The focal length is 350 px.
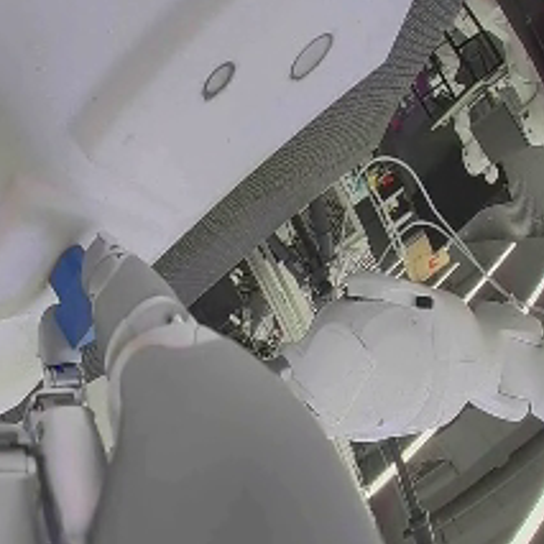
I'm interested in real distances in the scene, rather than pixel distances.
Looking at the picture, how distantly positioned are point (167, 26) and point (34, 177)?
50mm

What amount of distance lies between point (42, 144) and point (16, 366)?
17.3cm

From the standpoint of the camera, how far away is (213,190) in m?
0.21

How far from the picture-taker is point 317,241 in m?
0.77

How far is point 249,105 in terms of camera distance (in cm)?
14.8

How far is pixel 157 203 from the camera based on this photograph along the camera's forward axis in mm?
161

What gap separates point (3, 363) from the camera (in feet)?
0.54

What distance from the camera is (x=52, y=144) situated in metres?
0.08

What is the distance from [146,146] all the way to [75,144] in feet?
0.11

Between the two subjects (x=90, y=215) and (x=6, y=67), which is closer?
(x=6, y=67)

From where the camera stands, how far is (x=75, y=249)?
0.12m

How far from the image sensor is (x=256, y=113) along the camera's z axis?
16.0 centimetres

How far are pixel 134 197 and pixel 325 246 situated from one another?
2.165 feet

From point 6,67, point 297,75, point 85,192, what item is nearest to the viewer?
point 6,67

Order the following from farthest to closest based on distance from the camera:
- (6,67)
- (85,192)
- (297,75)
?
(297,75) → (85,192) → (6,67)

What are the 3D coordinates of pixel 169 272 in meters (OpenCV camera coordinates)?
(-0.097, -0.002, 0.330)

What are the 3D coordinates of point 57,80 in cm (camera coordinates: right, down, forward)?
(-4.5, -3.9, 6.8)

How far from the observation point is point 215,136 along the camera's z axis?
15.1 centimetres

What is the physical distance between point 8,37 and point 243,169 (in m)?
0.17

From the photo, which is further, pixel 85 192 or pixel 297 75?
pixel 297 75

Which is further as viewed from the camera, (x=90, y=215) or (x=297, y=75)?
(x=297, y=75)

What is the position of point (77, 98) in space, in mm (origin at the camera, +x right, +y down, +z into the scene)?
(-45, -38, 77)

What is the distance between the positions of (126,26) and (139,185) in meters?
0.07
